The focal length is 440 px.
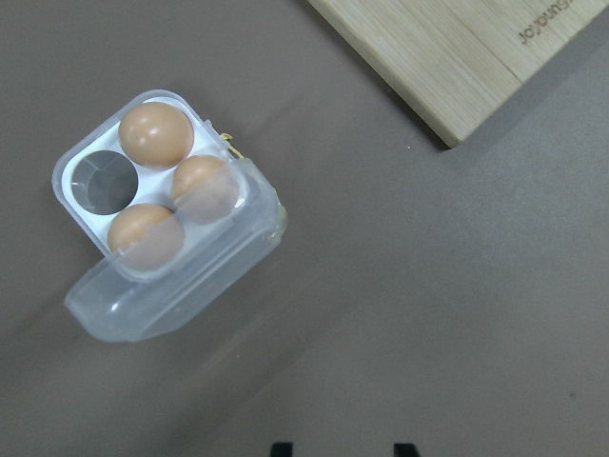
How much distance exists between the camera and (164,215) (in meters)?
0.270

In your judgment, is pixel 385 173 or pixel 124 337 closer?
pixel 124 337

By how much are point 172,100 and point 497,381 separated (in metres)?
0.295

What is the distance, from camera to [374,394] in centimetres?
30.8

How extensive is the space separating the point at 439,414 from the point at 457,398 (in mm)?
17

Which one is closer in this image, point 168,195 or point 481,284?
point 168,195

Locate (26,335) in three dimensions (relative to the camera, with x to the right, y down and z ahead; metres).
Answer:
(-0.195, 0.076, 0.306)

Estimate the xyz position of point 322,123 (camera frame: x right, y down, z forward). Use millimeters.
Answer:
(12, -76, 323)

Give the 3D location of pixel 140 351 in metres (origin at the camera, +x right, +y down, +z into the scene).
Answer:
(-0.115, 0.087, 0.307)

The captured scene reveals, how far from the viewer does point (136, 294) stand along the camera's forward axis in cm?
17.7

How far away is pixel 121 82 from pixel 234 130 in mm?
91

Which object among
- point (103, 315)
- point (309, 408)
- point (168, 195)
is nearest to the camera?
point (103, 315)

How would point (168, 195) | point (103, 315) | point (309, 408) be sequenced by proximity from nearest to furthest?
point (103, 315) → point (168, 195) → point (309, 408)

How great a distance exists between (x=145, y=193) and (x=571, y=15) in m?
0.325

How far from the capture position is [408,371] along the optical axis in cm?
31.0

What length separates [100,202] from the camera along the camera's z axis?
0.297m

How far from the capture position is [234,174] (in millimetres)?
184

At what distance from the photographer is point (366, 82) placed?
1.072 ft

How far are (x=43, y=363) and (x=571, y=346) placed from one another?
14.68 inches

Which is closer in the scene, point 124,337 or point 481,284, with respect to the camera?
point 124,337

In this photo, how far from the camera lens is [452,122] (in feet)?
1.012

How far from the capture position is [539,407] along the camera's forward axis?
1.018ft

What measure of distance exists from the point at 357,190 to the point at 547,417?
0.686 ft
